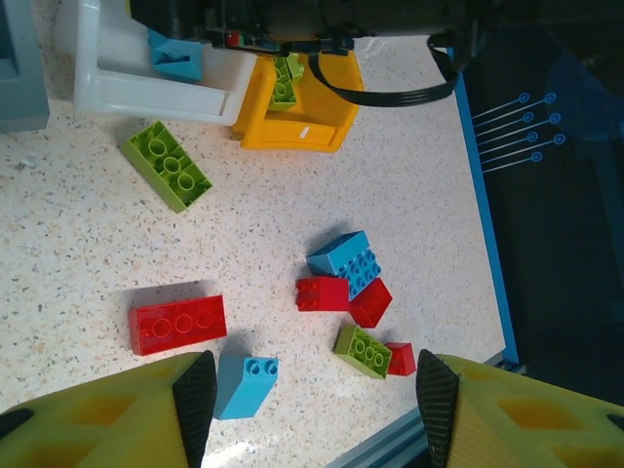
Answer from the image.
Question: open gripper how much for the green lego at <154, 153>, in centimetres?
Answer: 3.6 centimetres

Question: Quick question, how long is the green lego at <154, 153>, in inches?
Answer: 2.5 inches

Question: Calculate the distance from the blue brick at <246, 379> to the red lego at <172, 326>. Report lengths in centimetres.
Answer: 6.6 centimetres

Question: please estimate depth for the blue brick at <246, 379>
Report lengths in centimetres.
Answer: 27.7 centimetres

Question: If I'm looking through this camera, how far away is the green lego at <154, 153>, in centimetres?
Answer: 28.8 centimetres

